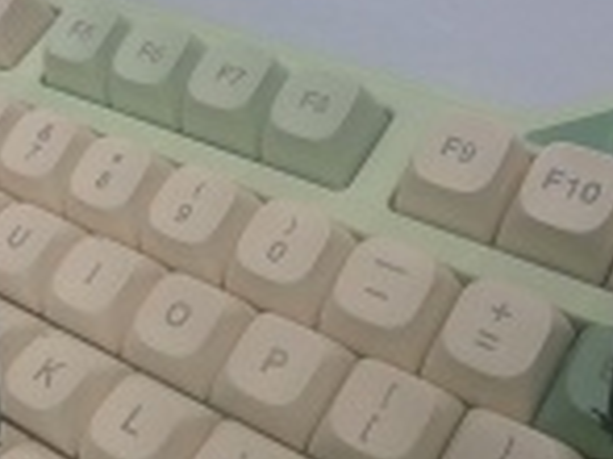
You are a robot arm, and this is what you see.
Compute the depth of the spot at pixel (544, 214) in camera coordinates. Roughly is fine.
144mm

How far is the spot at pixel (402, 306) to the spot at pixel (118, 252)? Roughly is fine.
51mm

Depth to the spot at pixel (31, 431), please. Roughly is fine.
144mm

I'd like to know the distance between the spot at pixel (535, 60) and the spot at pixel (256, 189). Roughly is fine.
91mm

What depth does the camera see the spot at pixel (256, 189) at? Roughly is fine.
160mm

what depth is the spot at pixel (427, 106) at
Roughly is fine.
171mm

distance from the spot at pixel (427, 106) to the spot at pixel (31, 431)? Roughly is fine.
91mm

